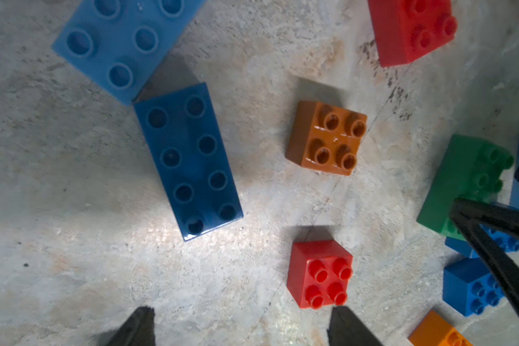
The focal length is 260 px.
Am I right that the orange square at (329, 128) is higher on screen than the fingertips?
Yes.
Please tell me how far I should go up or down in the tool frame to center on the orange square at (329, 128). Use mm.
Up: 45 millimetres.
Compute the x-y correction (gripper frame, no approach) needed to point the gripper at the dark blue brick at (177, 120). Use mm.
Left: 28 millimetres, up: 54 millimetres.
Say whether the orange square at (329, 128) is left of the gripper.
No.
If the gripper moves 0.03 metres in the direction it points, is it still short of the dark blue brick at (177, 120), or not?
Yes.
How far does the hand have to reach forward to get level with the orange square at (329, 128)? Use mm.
About 63 millimetres.
